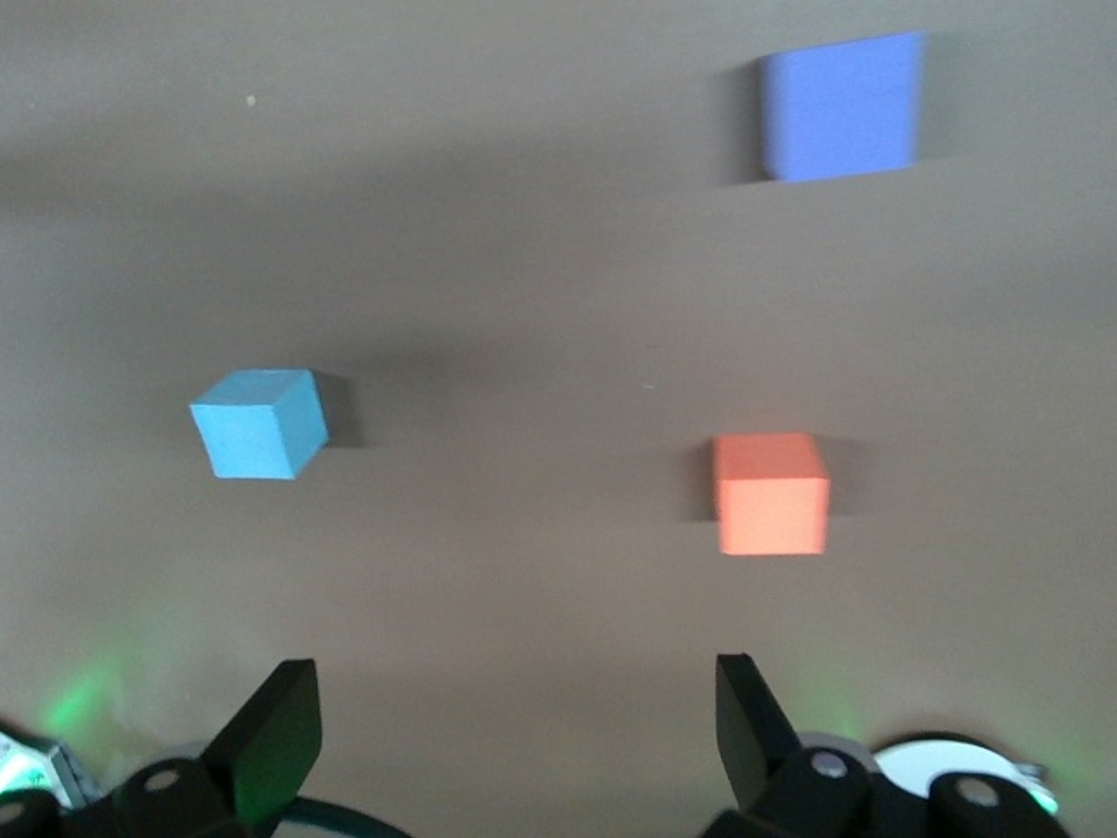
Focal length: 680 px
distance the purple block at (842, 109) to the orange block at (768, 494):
22.9 centimeters
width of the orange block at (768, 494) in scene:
7.5 centimeters
